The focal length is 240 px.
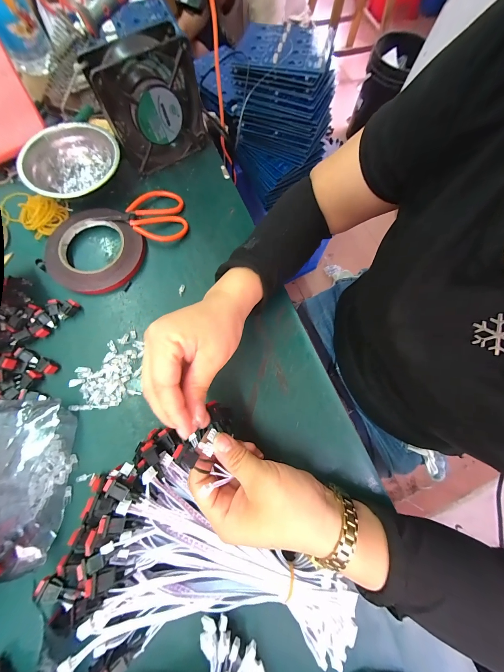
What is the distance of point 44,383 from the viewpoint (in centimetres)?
27.0

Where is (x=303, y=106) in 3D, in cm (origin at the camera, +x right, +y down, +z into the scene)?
(11.4, -50.7, 52.2)

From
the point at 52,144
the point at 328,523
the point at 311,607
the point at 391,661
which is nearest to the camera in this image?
the point at 328,523

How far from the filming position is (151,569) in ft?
0.64

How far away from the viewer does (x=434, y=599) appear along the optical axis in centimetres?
17.7

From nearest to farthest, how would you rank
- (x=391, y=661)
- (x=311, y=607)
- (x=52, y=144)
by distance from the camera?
(x=311, y=607)
(x=391, y=661)
(x=52, y=144)

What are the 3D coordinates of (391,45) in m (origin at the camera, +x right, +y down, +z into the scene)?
(0.751, -1.567, 1.278)

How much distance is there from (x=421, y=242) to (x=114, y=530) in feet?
1.05

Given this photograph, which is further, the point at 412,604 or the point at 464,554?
the point at 464,554

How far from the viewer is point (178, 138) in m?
0.35

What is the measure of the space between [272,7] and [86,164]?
4.545ft

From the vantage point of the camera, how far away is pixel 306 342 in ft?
0.96

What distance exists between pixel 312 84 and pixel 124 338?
630 millimetres

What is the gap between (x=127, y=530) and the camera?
193 millimetres

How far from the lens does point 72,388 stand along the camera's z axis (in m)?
0.27

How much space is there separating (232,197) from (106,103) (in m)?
0.18

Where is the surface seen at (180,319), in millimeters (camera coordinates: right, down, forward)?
(-54, -12, 179)

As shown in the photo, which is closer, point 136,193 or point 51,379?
point 51,379

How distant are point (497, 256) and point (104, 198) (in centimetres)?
44.8

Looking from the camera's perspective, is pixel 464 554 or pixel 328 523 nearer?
pixel 328 523

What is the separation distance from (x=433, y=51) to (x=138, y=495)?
1773 mm

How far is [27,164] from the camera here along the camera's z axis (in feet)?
1.04

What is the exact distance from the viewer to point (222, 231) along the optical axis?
34.5cm
